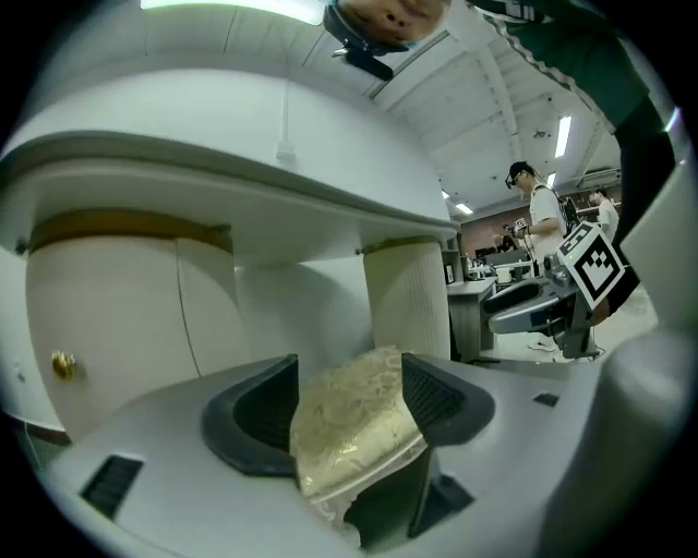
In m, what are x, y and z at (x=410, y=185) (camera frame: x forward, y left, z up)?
(1.317, -0.542, 0.821)

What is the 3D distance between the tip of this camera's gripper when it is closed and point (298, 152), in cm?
101.4

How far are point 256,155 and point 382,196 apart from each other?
2.670 ft

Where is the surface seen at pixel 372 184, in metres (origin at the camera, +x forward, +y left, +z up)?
(1.035, -0.153, 0.634)

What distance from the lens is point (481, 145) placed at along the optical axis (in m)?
1.730

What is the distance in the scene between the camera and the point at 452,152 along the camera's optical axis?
77.06 inches

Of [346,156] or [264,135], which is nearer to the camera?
[264,135]

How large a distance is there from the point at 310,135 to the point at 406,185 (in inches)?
34.31

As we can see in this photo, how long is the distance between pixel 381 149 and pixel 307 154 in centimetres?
72.2

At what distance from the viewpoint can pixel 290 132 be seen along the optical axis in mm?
722

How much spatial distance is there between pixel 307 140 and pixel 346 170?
30.0 centimetres

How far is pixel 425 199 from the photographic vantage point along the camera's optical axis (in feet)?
4.744

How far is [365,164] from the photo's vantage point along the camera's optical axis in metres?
1.026

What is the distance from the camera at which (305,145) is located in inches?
30.51

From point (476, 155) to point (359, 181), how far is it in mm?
2711

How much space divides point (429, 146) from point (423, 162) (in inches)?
28.24

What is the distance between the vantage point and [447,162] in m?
2.235

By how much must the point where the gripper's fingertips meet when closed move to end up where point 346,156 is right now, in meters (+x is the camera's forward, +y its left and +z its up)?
(0.823, 0.033, 0.843)

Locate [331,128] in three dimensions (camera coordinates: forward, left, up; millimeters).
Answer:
(886, 129, 1013)

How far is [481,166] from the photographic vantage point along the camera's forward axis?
2.249 meters

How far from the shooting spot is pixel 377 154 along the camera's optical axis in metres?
1.118
